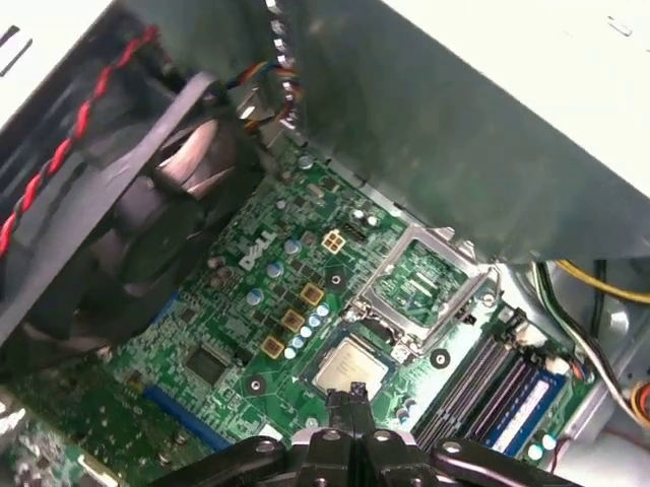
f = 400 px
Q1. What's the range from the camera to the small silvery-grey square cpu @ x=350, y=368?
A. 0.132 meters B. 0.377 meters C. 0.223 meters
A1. C

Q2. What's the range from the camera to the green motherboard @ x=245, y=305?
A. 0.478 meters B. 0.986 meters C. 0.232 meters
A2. C

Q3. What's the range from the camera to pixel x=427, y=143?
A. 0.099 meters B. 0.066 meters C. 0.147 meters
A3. C

